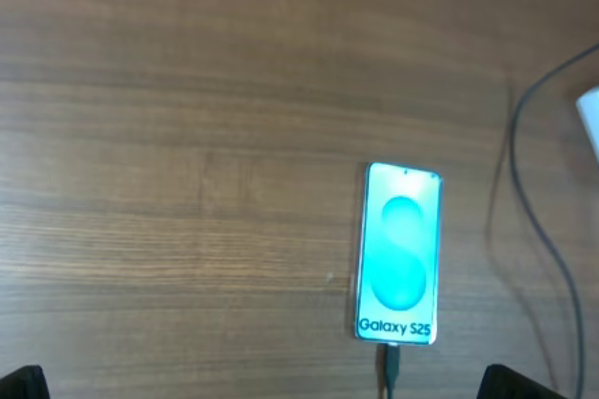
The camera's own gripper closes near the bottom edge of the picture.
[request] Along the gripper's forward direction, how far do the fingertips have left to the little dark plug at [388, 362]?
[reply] 20.5 cm
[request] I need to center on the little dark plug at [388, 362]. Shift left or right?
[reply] Right
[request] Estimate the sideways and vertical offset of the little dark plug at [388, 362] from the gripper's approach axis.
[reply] Right: 10.0 cm, then down: 17.9 cm
